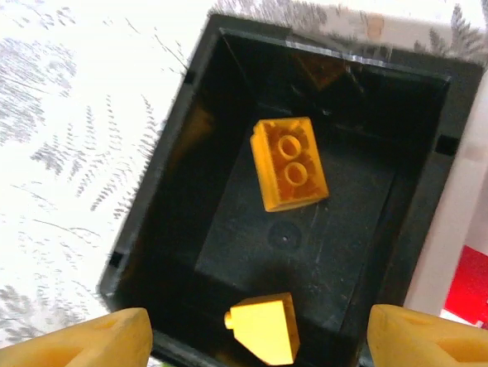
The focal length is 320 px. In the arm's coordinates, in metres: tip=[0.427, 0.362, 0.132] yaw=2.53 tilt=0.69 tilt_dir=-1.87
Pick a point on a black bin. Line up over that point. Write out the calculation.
Black bin: at (179, 166)
Spot straight below the gripper: (301, 292)
Offset right in the image ≈ -0.048 m
Offset up in the image ≈ 0.064 m
Image right, in the arm's axes = (cos(yaw), sin(yaw)) = (cos(2.53), sin(2.53)) = (-0.819, 0.574)
Image up, in the arm's axes = (-sin(yaw), cos(yaw)) = (-0.574, -0.819)
Move = offset right · image right + offset up · image up = -0.048 · (-0.819, 0.574) + 0.064 · (-0.574, -0.819) = (0.003, -0.080) m
New position = tip + move = (0.427, 0.362) + (0.003, -0.080) = (0.430, 0.282) m
Length of the move = √(0.003² + (-0.080)²) = 0.080 m
Lined up before moving (within 0.02 m)? 0.080 ≥ 0.02, so no
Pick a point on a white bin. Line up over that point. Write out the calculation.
White bin: at (456, 190)
Spot straight below the gripper: (301, 292)
Offset right in the image ≈ 0.066 m
Offset up in the image ≈ 0.040 m
Image right, in the arm's axes = (cos(yaw), sin(yaw)) = (cos(2.53), sin(2.53)) = (-0.819, 0.574)
Image up, in the arm's axes = (-sin(yaw), cos(yaw)) = (-0.574, -0.819)
Move = offset right · image right + offset up · image up = 0.066 · (-0.819, 0.574) + 0.040 · (-0.574, -0.819) = (-0.077, 0.005) m
New position = tip + move = (0.427, 0.362) + (-0.077, 0.005) = (0.350, 0.367) m
Length of the move = √((-0.077)² + 0.005²) = 0.077 m
Lined up before moving (within 0.02 m)? 0.077 ≥ 0.02, so no
